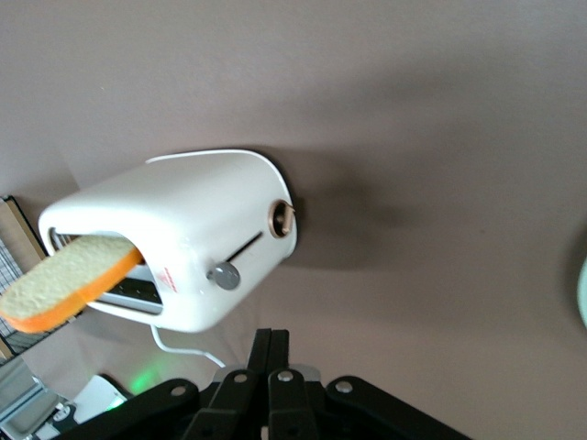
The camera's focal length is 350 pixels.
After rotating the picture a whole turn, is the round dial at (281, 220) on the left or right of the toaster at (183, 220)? Right
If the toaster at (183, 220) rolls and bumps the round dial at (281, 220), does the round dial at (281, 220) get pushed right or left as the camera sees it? Right
